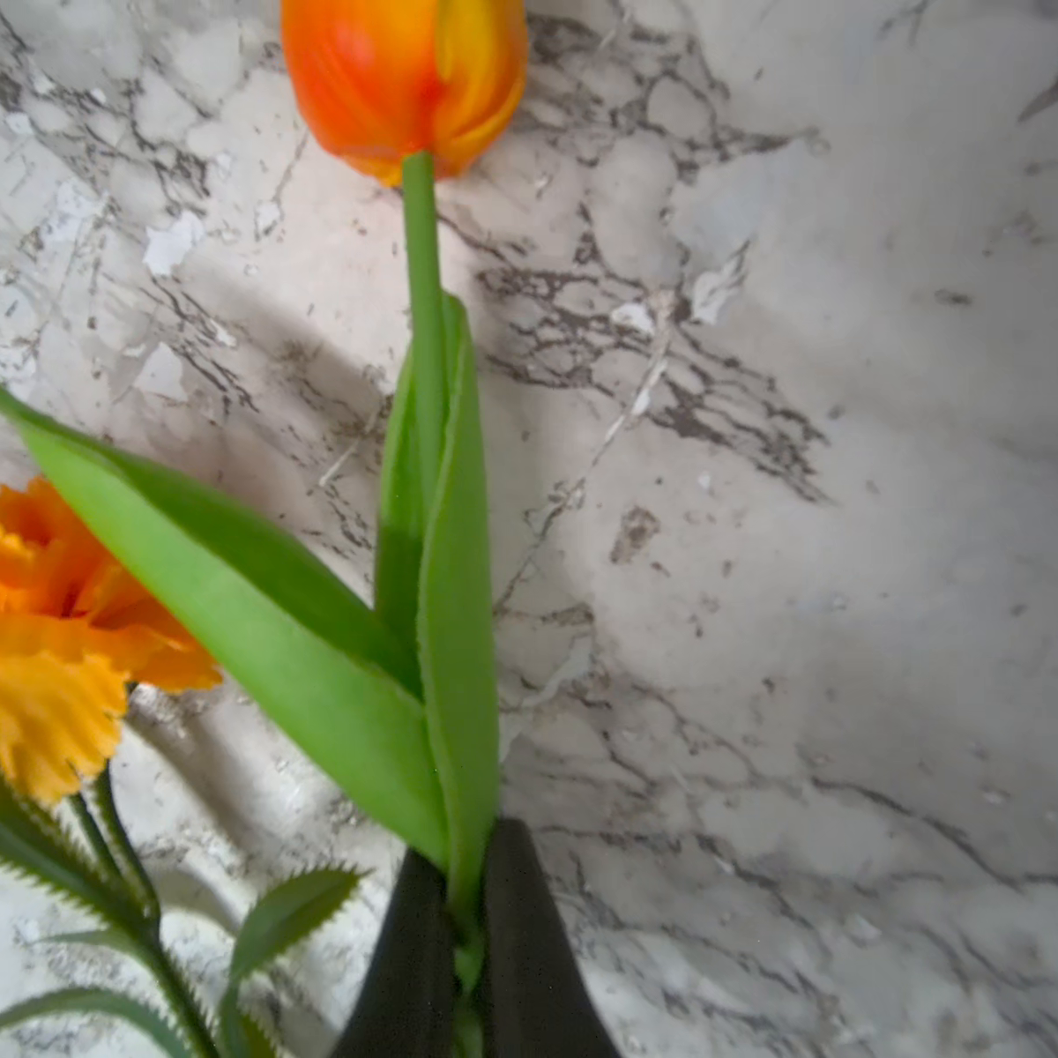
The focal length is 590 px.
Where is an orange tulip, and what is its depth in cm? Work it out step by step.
Pixel: (406, 71)
Endpoints: (295, 93), (522, 93)
Span in pixels = 522 − 295 = 227 px
Physical span ≈ 3.2 cm
Distance = focal length × physical span ÷ span in pixels = 590 × 3.2 ÷ 227 = 8.3 cm
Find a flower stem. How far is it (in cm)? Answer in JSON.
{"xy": [417, 167], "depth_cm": 8.4}
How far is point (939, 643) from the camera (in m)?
0.101
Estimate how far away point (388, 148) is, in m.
0.085
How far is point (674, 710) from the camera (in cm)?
10.6
